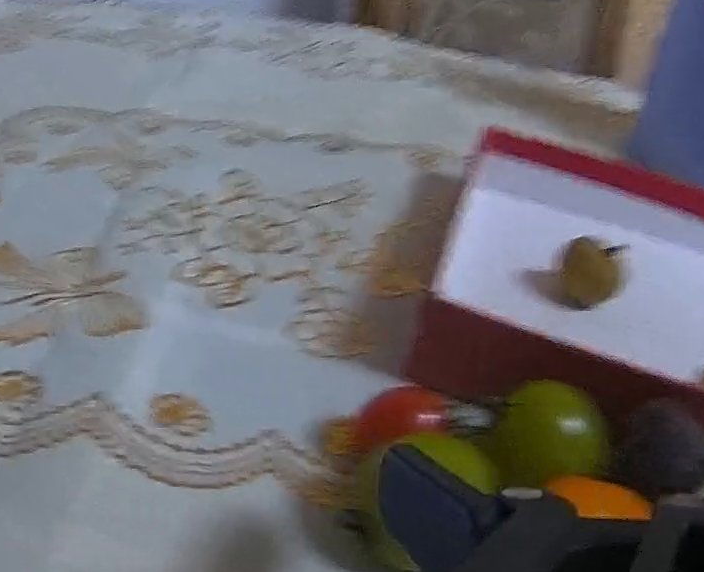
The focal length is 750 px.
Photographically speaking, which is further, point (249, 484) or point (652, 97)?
point (652, 97)

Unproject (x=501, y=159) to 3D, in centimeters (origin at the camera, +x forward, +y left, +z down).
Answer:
(39.3, -8.2, -6.6)

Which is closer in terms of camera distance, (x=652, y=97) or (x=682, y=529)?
(x=682, y=529)

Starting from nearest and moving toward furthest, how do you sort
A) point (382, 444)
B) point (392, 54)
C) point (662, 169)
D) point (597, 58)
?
point (382, 444) < point (662, 169) < point (392, 54) < point (597, 58)

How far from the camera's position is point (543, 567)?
8.2cm

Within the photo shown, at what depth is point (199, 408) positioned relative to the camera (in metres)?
0.221

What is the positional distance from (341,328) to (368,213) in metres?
0.097

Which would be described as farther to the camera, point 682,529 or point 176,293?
point 176,293

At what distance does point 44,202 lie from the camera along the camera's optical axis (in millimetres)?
310

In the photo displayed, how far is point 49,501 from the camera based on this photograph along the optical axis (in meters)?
0.177

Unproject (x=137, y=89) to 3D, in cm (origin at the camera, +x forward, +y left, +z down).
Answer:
(45.5, 13.5, -12.8)

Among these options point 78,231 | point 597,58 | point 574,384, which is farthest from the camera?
point 597,58

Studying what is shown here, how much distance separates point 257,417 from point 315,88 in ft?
1.107

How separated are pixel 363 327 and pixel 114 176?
15.1 centimetres

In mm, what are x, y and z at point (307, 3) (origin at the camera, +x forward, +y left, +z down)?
(980, 50, -388)

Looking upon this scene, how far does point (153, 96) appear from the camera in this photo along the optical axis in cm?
44.9

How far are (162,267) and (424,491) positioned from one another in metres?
0.182

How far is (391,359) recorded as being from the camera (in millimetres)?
263

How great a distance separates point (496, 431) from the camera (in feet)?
0.678

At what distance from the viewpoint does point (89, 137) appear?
0.377 meters

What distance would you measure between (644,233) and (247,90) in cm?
27.0

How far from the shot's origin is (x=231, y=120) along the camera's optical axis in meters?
0.433

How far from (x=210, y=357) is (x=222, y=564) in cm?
8.4
